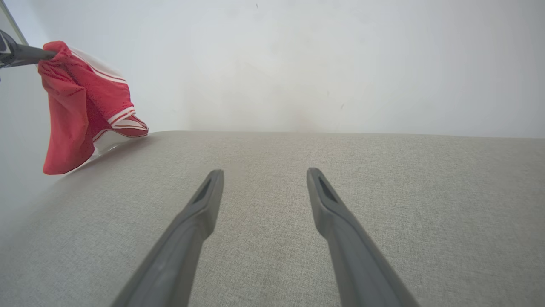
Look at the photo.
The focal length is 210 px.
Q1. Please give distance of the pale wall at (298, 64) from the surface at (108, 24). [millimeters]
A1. Looks like 657 millimeters.

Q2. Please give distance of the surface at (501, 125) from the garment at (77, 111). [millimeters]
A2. Looks like 847 millimeters.

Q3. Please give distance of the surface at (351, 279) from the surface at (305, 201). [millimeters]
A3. Looks like 181 millimeters.

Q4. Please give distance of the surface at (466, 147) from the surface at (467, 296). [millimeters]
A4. Looks like 241 millimeters.

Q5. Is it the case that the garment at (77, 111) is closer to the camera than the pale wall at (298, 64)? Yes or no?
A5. Yes.

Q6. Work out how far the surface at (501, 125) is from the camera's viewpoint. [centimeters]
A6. I'd say 41.6 centimeters.

